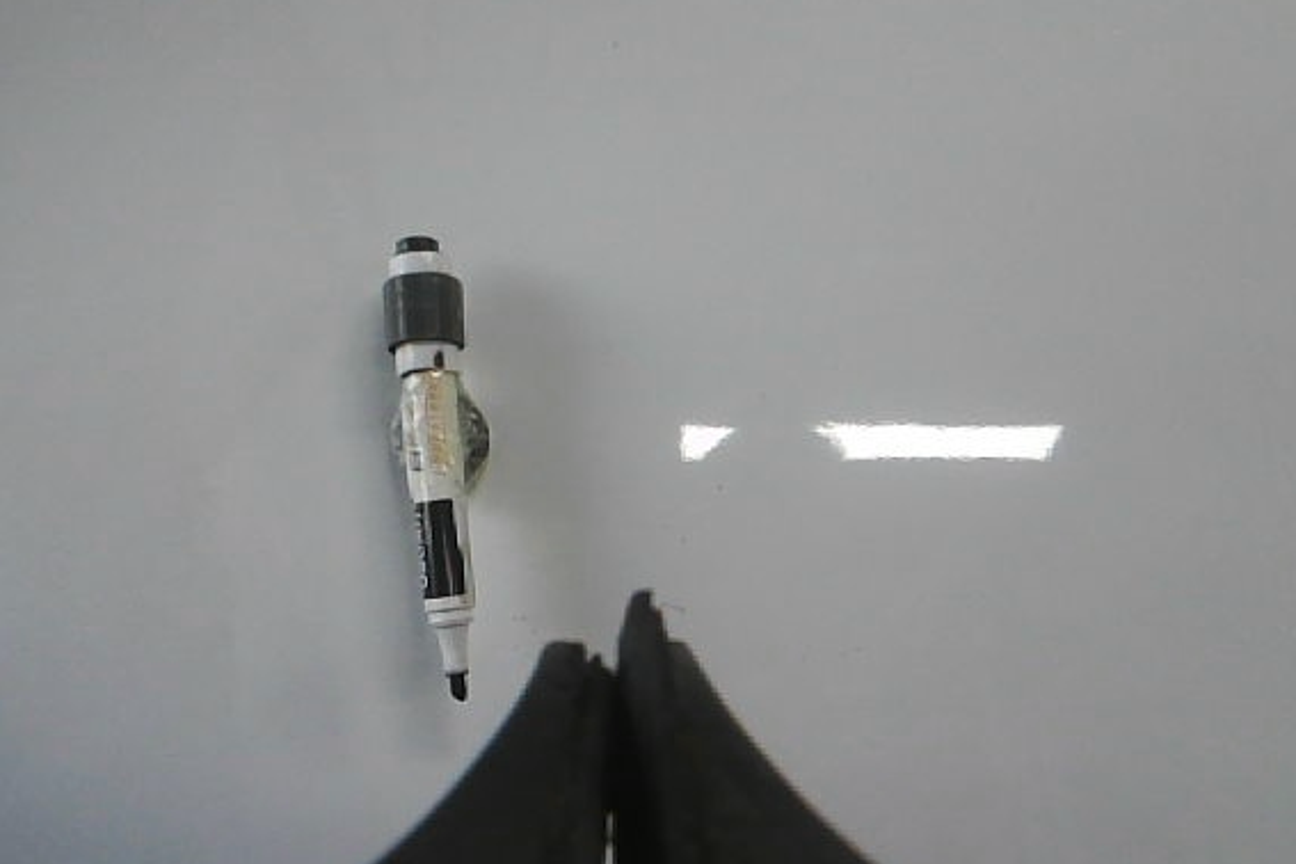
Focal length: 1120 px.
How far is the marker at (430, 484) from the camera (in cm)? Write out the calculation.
Physical size ≈ 12.1 cm
Edge pixels: (420, 236), (437, 638)
Apparent size = √((437 − 420)² + (638 − 236)²) = 402 px
Depth = focal length × physical size / apparent size = 1120 × 12.1 / 402 = 33.7 cm
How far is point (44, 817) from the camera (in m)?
0.358
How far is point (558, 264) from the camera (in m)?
0.366
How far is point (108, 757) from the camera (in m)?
0.357
